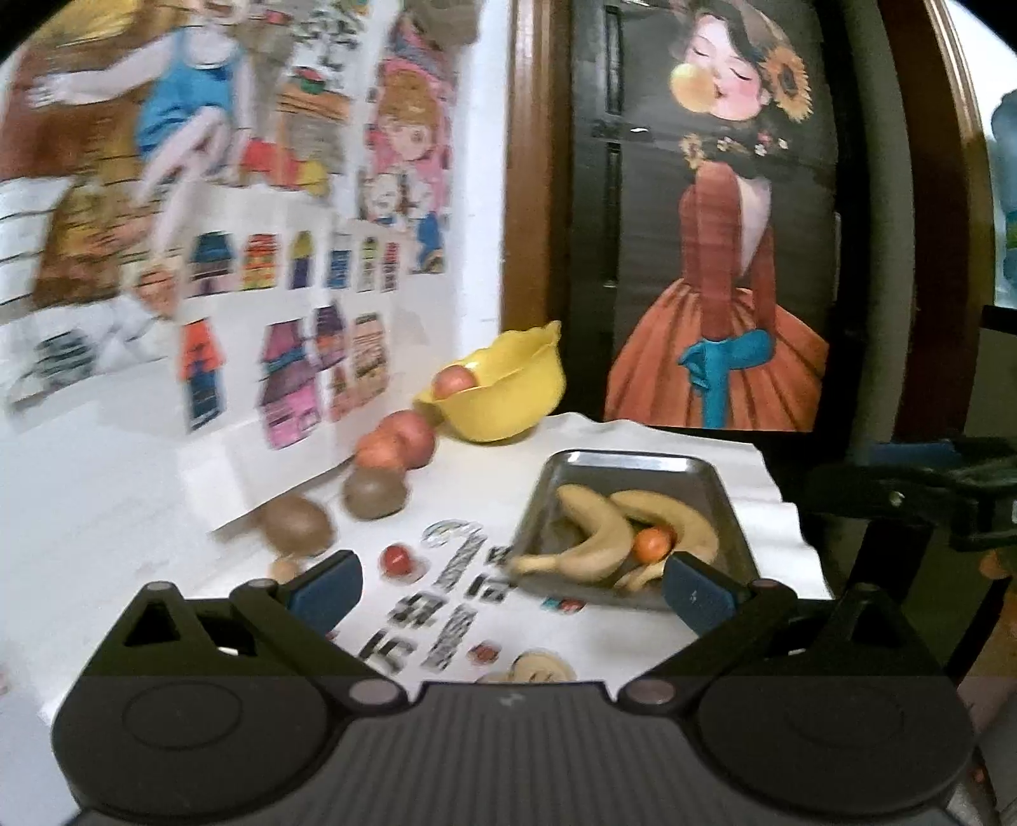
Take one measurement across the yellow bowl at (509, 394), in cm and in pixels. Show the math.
Actual size: about 18.0 cm
Edge pixels: (447, 425), (559, 353)
Size in pixels = sqrt((559 - 447)^2 + (425 - 353)^2) = 133 px
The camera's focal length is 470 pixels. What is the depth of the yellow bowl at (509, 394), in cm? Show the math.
Distance = focal length * actual size / size in pixels = 470 * 18.0 / 133 = 63.6 cm
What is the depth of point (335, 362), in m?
0.45
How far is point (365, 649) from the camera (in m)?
0.27
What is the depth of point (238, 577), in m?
0.31
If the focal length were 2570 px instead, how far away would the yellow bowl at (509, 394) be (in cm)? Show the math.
Distance = focal length * actual size / size in pixels = 2570 * 18.0 / 133 = 347.8 cm
